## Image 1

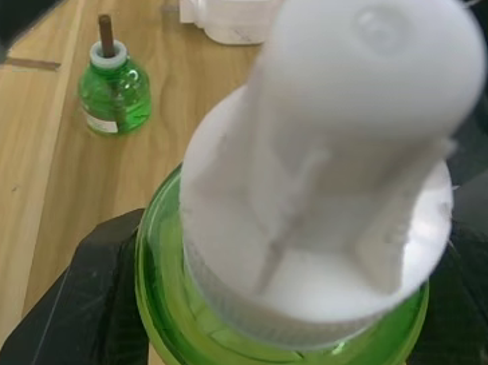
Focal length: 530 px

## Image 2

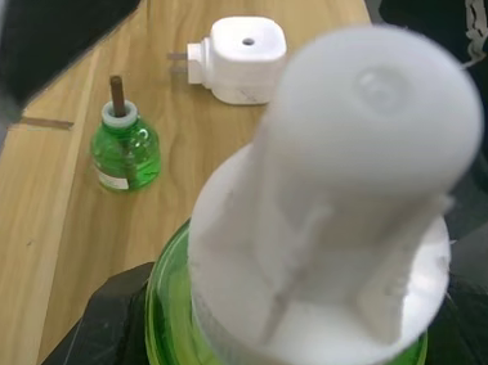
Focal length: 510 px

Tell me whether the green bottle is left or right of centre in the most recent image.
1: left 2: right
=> 1
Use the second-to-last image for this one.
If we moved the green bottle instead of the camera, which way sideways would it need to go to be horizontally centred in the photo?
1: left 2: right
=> 2
